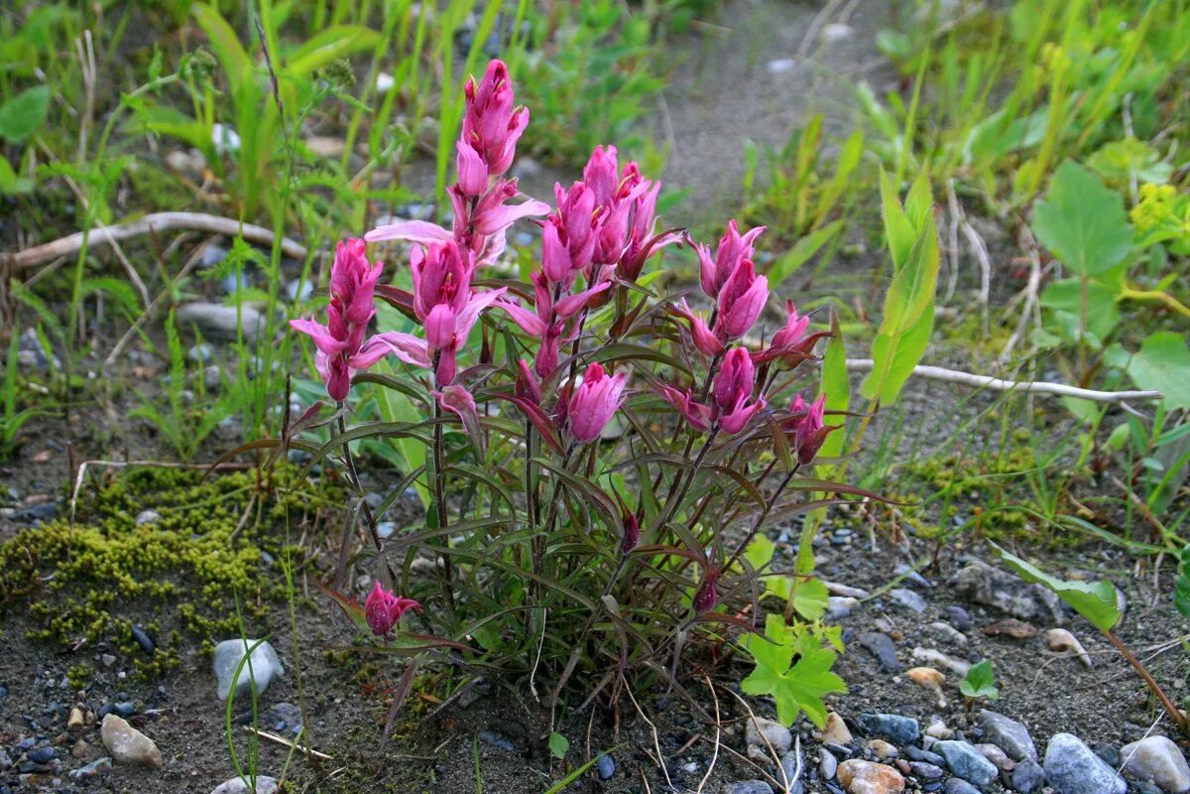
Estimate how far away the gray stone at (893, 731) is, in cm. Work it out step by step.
Endpoints: (858, 719), (921, 735)
True span: about 2.7 cm
Span in the image = sqrt((921 - 858)^2 + (735 - 719)^2) = 65 px
Focal length: about 2240 px
Depth = focal length * true span / span in the image = 2240 * 2.7 / 65 = 93.0 cm
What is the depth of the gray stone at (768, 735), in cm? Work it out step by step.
Endpoints: (744, 730), (792, 740)
True span: about 2.0 cm
Span in the image = sqrt((792 - 744)^2 + (740 - 730)^2) = 49 px
Depth = focal length * true span / span in the image = 2240 * 2.0 / 49 = 91.4 cm
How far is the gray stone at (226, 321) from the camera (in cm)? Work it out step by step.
Endpoints: (177, 314), (265, 324)
True span: about 4.7 cm
Span in the image = sqrt((265 - 177)^2 + (324 - 314)^2) = 89 px
Depth = focal length * true span / span in the image = 2240 * 4.7 / 89 = 118.3 cm
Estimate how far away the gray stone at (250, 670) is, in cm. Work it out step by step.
Endpoints: (213, 669), (284, 670)
True span: about 3.0 cm
Span in the image = sqrt((284 - 213)^2 + (670 - 669)^2) = 71 px
Depth = focal length * true span / span in the image = 2240 * 3.0 / 71 = 94.6 cm
